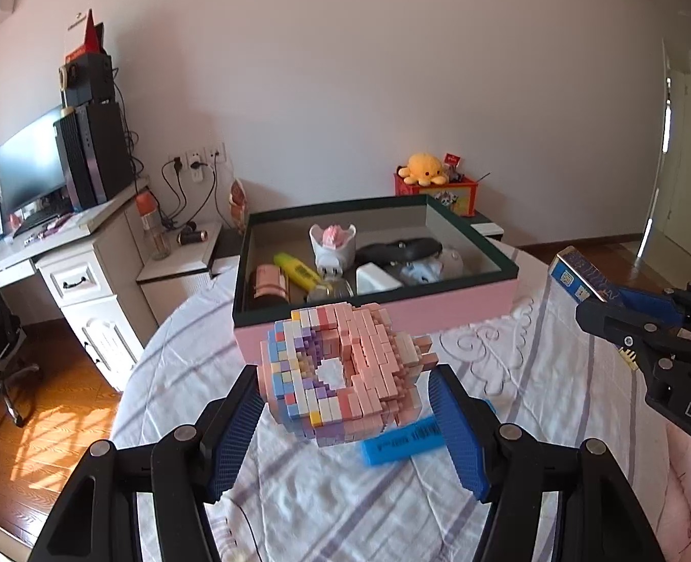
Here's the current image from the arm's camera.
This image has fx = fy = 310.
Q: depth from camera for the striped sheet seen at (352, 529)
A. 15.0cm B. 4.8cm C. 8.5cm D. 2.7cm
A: A
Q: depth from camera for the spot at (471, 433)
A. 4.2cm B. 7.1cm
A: B
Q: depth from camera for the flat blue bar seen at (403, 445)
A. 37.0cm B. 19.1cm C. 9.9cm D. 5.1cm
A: B
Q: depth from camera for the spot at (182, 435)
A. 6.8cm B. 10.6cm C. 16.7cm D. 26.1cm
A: A
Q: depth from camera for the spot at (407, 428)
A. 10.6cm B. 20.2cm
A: B
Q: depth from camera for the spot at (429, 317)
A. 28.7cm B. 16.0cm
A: A
